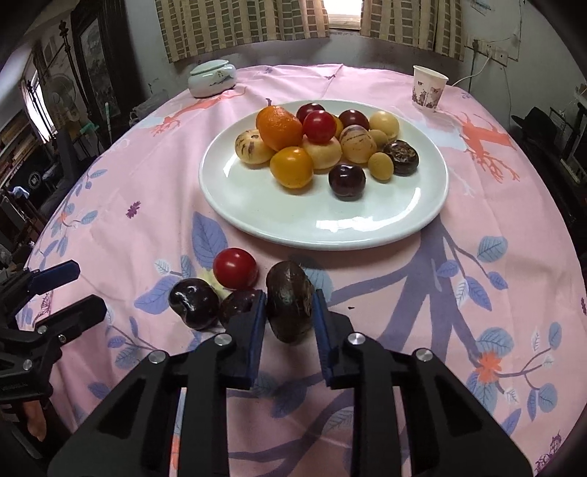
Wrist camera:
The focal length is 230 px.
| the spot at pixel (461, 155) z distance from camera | 22.9 centimetres |
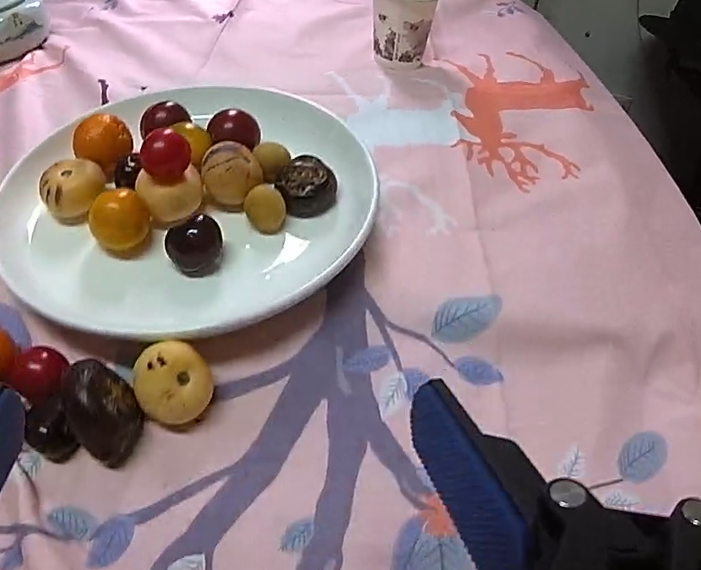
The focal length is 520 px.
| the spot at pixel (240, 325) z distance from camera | 24.0 centimetres |
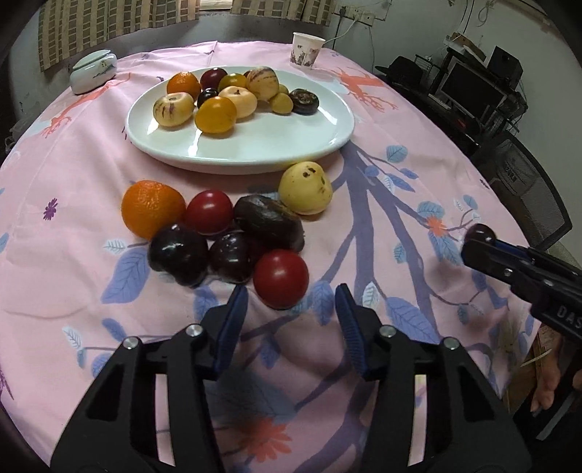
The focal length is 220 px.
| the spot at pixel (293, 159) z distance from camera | 15.5 centimetres |
